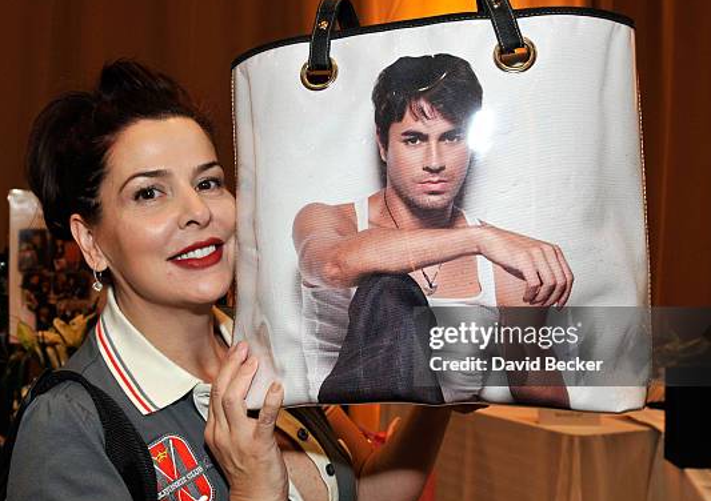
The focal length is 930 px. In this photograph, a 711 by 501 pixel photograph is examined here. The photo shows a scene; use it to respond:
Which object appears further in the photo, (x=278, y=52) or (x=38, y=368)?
(x=38, y=368)

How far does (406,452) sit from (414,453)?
0.04 ft

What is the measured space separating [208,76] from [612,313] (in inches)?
124

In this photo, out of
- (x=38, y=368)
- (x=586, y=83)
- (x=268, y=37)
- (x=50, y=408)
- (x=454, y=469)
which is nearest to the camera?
(x=586, y=83)

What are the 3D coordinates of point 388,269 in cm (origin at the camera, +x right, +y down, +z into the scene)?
(3, 2, 94)

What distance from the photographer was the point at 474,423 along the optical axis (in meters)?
2.58

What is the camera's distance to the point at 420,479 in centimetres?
147

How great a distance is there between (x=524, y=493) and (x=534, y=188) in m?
1.69

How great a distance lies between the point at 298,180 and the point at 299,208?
30mm

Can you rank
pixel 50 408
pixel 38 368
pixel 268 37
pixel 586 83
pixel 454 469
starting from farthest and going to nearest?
1. pixel 268 37
2. pixel 454 469
3. pixel 38 368
4. pixel 50 408
5. pixel 586 83

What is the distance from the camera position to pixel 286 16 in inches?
156

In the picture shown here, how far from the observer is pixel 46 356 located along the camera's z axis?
2020mm

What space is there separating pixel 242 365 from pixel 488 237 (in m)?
0.33

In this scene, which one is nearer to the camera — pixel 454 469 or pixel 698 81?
pixel 454 469

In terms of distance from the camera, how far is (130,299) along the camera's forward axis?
4.28 ft

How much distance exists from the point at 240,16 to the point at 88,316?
215 cm

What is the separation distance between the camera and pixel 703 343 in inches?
79.4

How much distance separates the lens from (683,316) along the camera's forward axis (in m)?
2.48

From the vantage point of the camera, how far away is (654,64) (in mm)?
4175

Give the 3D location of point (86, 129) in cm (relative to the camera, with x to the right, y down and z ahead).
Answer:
(-36, -16, 124)

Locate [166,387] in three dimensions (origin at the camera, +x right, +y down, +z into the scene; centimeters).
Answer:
(-25, 18, 124)

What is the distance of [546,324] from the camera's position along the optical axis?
36.2 inches

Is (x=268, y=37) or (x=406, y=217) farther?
(x=268, y=37)
